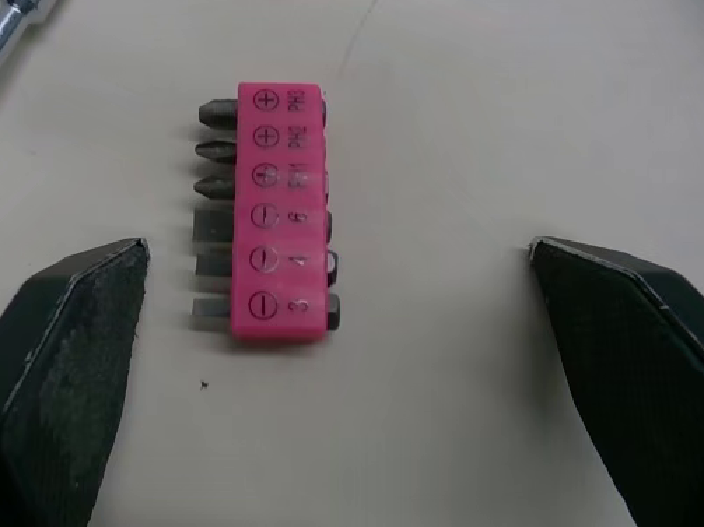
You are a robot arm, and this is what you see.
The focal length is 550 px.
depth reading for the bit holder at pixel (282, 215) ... 9 centimeters
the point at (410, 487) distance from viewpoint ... 9 centimeters
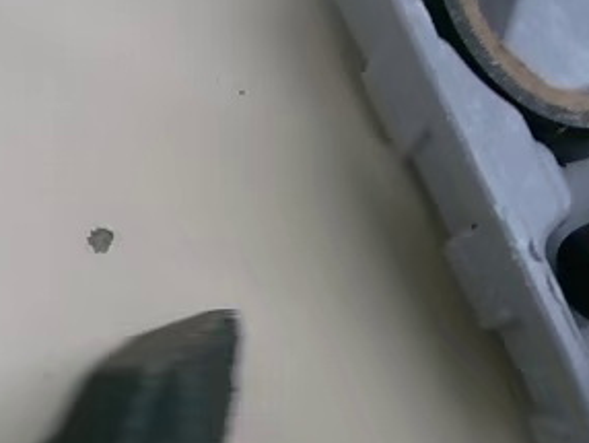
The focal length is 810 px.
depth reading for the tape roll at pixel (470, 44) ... 10 centimeters
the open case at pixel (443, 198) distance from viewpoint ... 10 centimeters
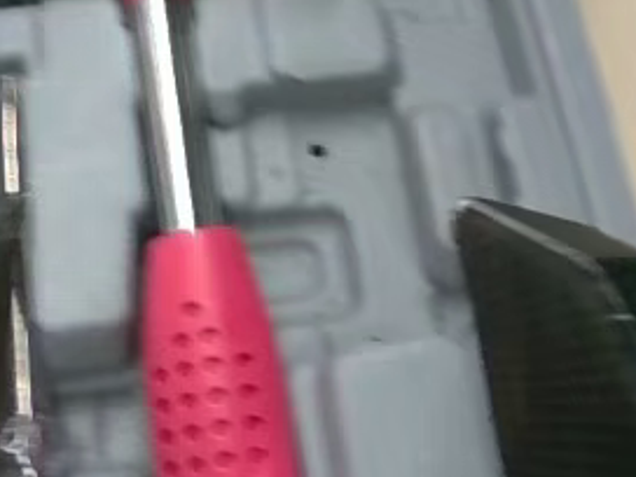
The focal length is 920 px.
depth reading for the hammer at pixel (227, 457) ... 13 centimeters
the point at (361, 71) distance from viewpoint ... 16 centimeters
